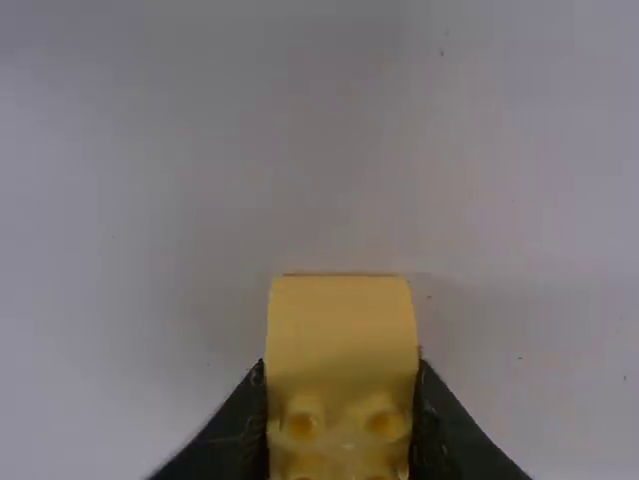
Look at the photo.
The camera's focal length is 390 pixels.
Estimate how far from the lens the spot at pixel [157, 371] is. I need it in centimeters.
10.8 centimeters
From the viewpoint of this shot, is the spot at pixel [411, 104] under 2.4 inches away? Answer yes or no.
no
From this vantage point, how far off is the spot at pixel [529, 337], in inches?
4.2 inches
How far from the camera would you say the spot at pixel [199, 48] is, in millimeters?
77 millimeters
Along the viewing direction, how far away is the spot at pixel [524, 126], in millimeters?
85 millimeters
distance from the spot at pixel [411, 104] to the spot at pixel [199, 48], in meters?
0.045 meters
